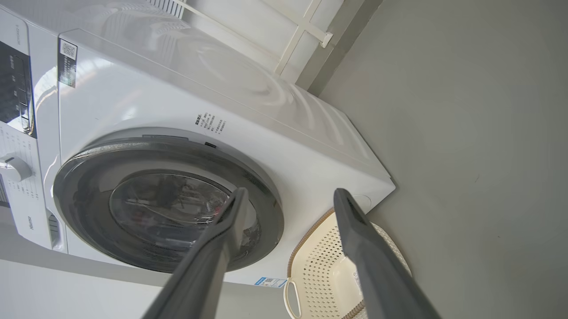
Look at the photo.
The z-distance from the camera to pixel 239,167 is 0.390 m.
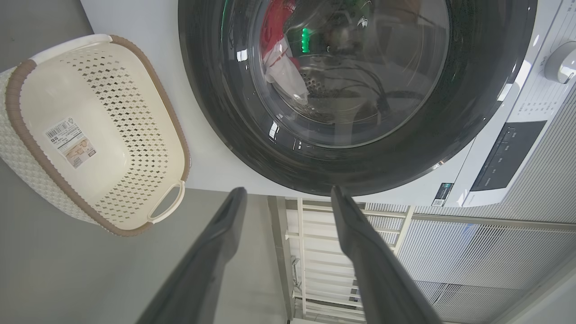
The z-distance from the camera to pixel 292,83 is 0.475 m.
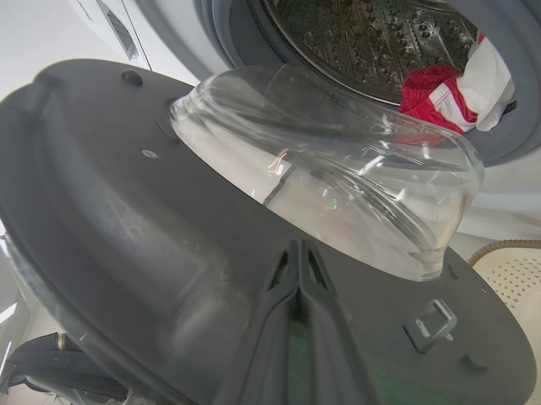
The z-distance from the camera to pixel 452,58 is 0.392 m.
